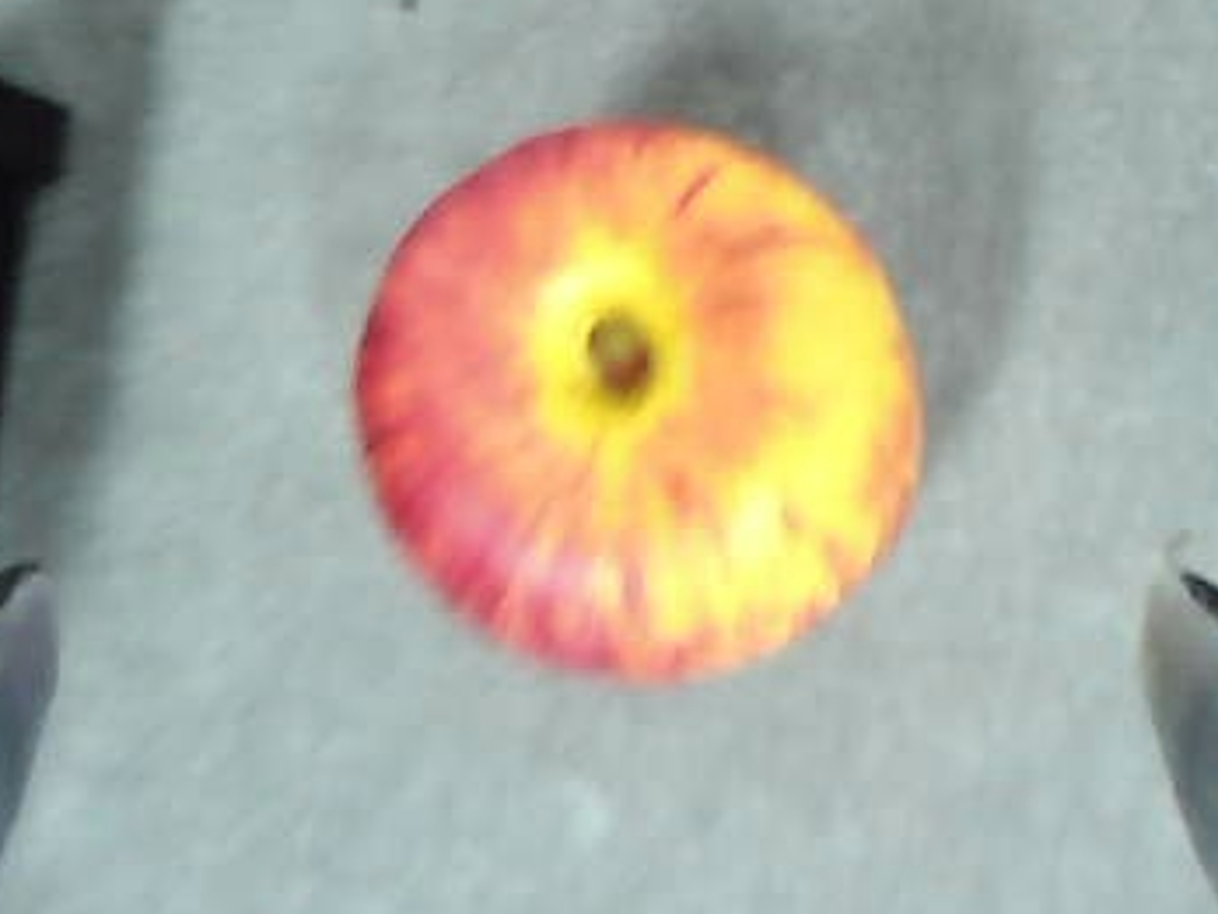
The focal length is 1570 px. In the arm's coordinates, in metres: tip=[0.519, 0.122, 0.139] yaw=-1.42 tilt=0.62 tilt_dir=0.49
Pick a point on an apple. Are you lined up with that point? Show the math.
Apple: at (642, 400)
Going straight down, the gripper lands at: (707, 613)
Gap right in the picture ~ -0.007 m
Gap up in the picture ~ 0.023 m
Picture right, in the arm's axes = (cos(yaw), sin(yaw)) = (cos(-1.42), sin(-1.42)) = (0.150, -0.989)
Picture up, in the arm's axes = (-sin(yaw), cos(yaw)) = (0.989, 0.150)
Move = gap right * picture right + gap up * picture up = -0.007 * (0.150, -0.989) + 0.023 * (0.989, 0.150) = (0.022, 0.010) m
New position = tip + move = (0.519, 0.122) + (0.022, 0.010) = (0.541, 0.132) m
Length of the move = sqrt(0.022**2 + 0.010**2) = 0.024 m
Lined up (within 0.02 m)? 0.024 >= 0.02, so no
